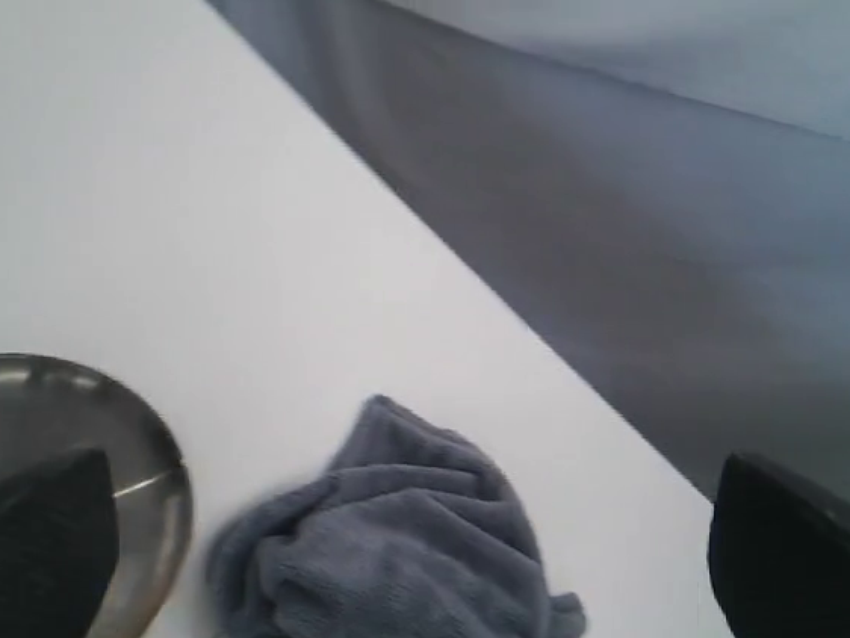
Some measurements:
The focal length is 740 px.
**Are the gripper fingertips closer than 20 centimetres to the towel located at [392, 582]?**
No

